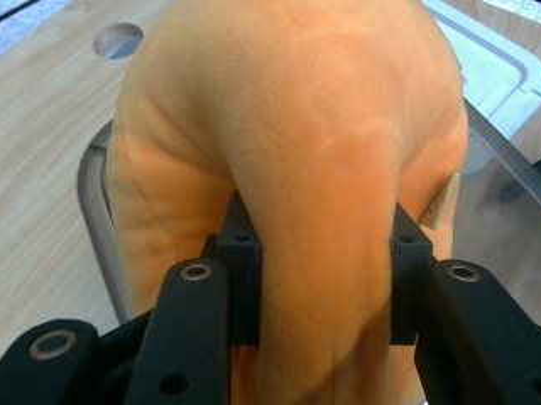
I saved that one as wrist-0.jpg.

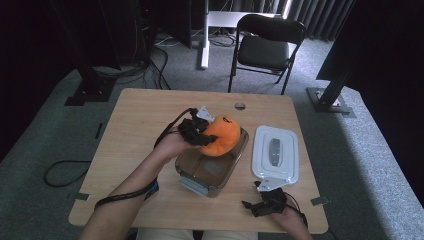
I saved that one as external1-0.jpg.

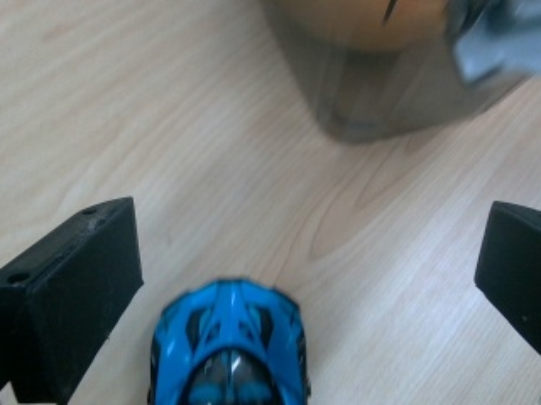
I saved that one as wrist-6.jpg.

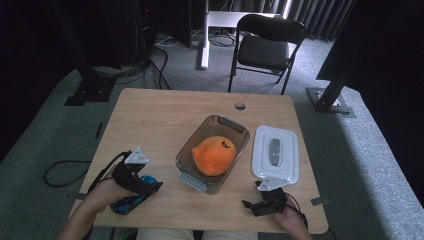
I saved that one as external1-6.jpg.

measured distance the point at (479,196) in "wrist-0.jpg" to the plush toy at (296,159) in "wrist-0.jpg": 25.8cm
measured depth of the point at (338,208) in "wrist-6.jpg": 20.6cm
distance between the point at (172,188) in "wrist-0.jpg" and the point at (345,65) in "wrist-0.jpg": 5.7cm
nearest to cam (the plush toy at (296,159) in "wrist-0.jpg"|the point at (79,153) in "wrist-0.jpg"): the plush toy at (296,159) in "wrist-0.jpg"
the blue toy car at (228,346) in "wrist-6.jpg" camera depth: 14.9cm
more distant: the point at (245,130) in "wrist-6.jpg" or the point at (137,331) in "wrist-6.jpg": the point at (245,130) in "wrist-6.jpg"
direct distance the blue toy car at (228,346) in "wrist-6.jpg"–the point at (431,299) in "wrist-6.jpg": 10.9cm
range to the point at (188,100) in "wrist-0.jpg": 9.0cm
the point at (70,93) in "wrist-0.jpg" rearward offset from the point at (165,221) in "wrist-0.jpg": 22.4cm
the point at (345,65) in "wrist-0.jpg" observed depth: 7.8cm
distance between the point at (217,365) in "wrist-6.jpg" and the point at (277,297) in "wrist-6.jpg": 3.9cm
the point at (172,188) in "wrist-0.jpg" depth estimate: 10.5cm
